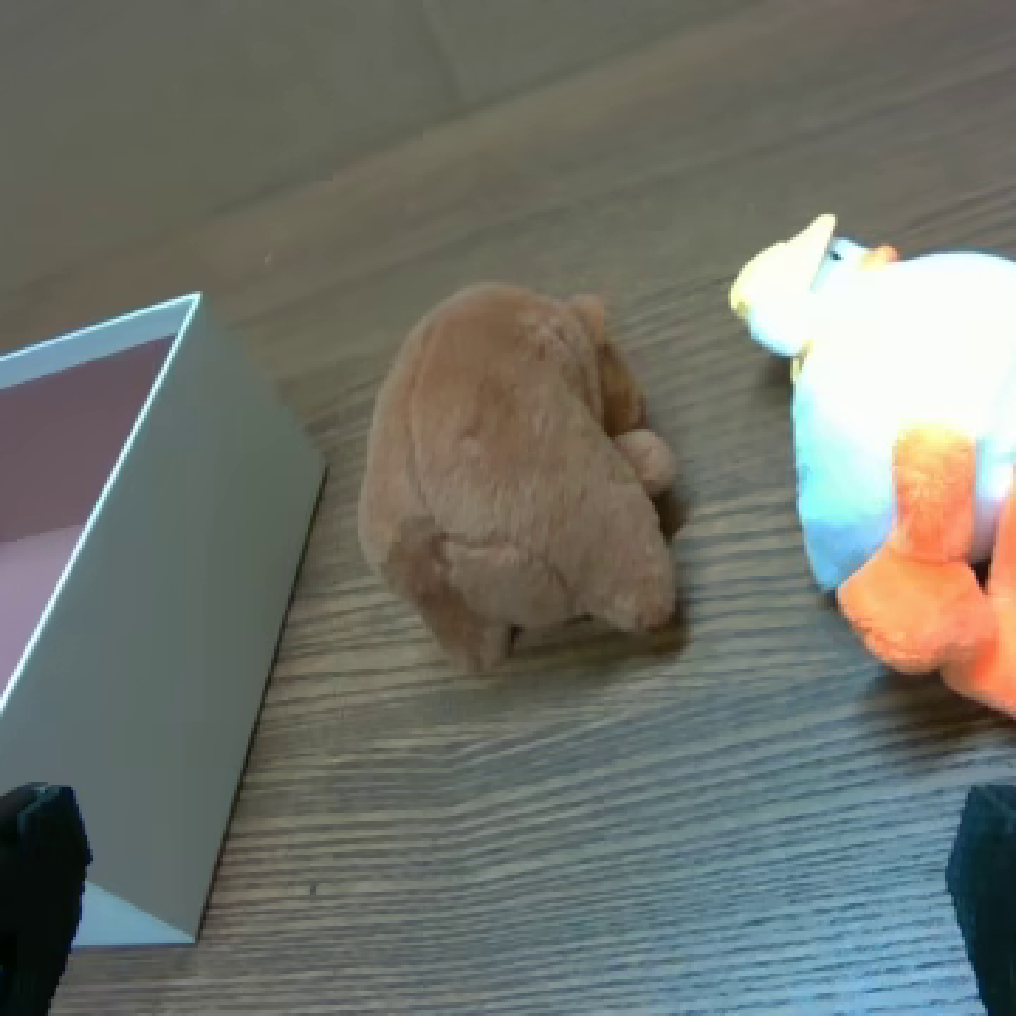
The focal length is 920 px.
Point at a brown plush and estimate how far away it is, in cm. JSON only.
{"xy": [517, 475], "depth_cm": 23.3}
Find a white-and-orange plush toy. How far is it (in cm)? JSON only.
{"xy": [949, 433], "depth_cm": 20.2}
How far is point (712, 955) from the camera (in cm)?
20.8
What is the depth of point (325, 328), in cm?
46.4
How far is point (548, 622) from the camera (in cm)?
26.4
